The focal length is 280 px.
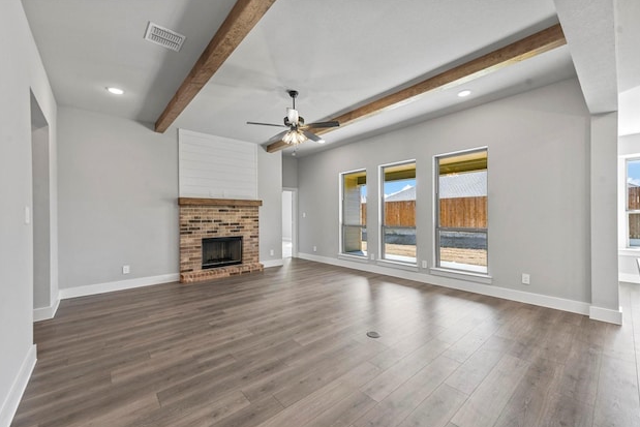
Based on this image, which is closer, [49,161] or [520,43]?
[520,43]

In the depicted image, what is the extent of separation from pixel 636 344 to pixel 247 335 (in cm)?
364

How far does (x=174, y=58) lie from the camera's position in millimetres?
2844

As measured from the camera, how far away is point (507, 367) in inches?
86.6

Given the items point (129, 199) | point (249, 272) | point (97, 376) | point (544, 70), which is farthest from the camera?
point (249, 272)

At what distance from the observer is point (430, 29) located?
95.3 inches

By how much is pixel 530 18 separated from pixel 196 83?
10.3 feet

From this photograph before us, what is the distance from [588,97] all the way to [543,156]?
968mm

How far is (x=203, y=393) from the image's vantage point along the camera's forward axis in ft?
6.12

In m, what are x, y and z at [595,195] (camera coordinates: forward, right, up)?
(3.21, 3.15, 0.20)

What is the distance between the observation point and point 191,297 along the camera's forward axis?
4043 millimetres

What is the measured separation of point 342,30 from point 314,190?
4968 mm

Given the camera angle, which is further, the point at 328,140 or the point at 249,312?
the point at 328,140

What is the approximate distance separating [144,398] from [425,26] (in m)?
3.54

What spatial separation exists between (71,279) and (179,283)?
4.83ft

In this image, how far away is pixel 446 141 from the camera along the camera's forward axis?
4613 mm

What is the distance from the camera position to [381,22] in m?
2.33

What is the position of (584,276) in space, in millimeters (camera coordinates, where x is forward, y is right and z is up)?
(3364, 3180, -760)

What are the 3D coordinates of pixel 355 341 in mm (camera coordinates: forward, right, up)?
(2626, 333, -1220)

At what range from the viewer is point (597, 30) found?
182 centimetres

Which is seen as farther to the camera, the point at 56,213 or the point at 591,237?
the point at 56,213

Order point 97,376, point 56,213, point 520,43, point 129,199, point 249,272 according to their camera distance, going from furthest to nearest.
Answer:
point 249,272
point 129,199
point 56,213
point 520,43
point 97,376

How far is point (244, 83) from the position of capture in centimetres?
333
